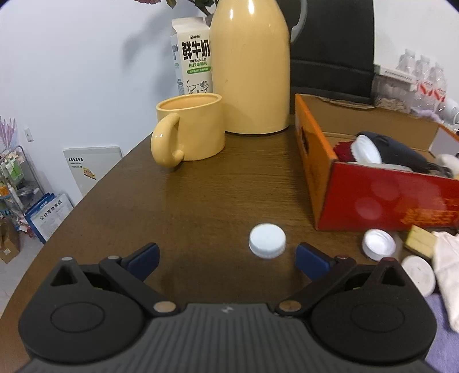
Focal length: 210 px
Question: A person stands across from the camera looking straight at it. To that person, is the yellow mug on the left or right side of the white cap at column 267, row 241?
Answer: right

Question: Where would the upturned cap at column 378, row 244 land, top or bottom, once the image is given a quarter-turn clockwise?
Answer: bottom

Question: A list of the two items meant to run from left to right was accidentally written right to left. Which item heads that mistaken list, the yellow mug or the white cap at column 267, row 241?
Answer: the white cap

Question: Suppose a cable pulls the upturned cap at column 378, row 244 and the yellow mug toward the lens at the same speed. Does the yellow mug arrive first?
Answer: no

